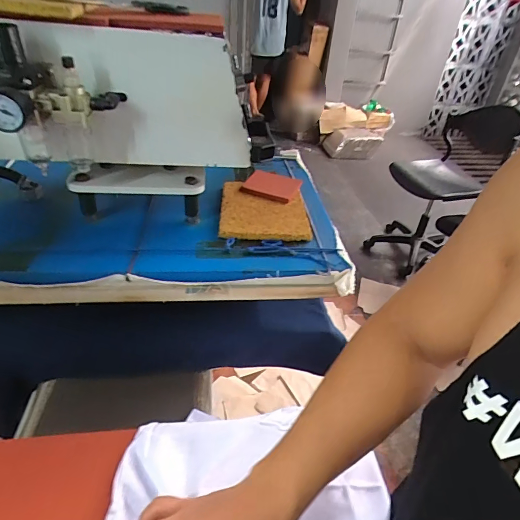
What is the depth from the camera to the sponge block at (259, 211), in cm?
60.7
